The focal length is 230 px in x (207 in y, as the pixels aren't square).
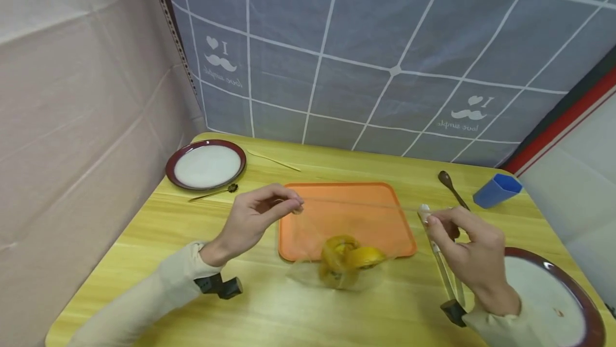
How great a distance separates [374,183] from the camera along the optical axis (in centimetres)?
60.6

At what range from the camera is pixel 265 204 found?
316 millimetres

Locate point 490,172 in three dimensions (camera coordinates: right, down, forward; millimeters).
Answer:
(542, -3, 668)

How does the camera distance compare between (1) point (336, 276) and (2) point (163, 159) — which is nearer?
(1) point (336, 276)

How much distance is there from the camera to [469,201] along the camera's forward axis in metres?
0.593

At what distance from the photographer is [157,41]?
58.1 cm

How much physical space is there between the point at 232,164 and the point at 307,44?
36.4 cm

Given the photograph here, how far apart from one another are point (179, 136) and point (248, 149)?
0.847ft

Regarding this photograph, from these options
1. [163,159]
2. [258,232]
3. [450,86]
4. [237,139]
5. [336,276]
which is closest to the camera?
[258,232]

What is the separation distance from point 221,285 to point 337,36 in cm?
50.4

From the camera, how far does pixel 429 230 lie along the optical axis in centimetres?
28.6

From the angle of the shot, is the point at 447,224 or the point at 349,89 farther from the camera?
the point at 349,89

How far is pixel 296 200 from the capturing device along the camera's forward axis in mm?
284

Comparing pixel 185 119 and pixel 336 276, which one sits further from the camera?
pixel 185 119

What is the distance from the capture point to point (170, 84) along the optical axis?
0.668 m

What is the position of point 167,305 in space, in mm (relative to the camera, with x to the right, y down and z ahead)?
(-184, 194, 300)

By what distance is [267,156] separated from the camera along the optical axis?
0.657 m

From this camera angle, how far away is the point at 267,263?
0.461 metres

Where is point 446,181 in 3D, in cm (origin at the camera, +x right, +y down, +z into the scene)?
(39.1, 2.5, 63.5)

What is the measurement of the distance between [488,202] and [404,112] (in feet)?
1.050

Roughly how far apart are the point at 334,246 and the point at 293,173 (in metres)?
0.281

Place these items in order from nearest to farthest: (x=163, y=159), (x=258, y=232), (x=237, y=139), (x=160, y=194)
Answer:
(x=258, y=232) → (x=160, y=194) → (x=163, y=159) → (x=237, y=139)

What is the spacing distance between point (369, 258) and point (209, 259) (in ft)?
0.720
